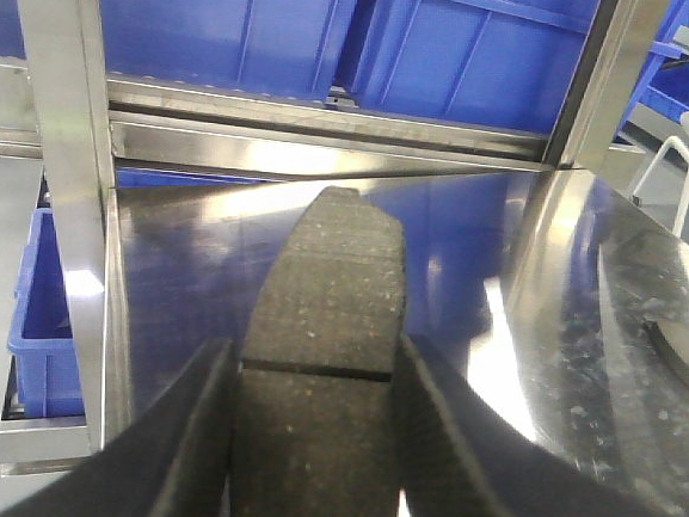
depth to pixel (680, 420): 45.6 cm
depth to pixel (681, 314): 56.5 cm
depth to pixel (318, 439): 12.3 cm
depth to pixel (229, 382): 10.6 cm
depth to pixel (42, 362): 81.5 cm
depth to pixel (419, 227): 62.8 cm
